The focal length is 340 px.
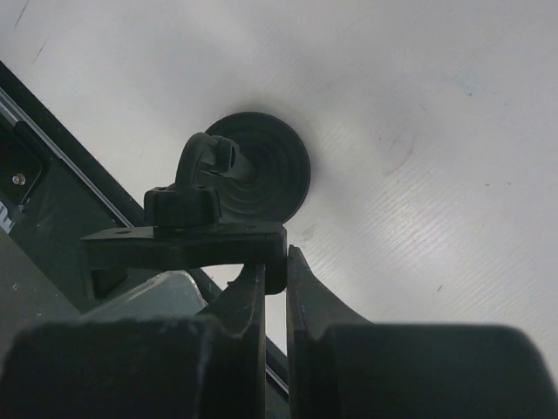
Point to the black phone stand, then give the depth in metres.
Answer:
(257,166), 0.317 metres

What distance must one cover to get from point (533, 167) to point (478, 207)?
0.052m

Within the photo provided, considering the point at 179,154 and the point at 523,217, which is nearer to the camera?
the point at 523,217

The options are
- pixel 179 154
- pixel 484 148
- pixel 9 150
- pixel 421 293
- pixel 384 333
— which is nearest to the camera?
pixel 384 333

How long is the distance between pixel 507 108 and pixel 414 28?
0.101 metres

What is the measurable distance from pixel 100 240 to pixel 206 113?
9.47 inches

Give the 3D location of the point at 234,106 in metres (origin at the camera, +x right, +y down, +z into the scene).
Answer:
(-0.045, -0.104, 0.331)

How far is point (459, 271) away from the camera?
30.7 cm

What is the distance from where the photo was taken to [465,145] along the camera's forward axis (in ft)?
0.945

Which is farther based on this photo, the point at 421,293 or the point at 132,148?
the point at 132,148

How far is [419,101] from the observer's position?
0.953 ft

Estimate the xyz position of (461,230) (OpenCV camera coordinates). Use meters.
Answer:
(0.161, 0.015, 0.300)

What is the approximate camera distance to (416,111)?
0.292 m

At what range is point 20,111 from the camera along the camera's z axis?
39.1 cm

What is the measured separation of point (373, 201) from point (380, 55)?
4.99 inches

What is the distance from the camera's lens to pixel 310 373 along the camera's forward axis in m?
0.051

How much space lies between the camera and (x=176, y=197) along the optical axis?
0.418 ft

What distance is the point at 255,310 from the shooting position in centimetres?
8.2

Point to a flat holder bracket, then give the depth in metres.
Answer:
[183, 240], 0.122 metres
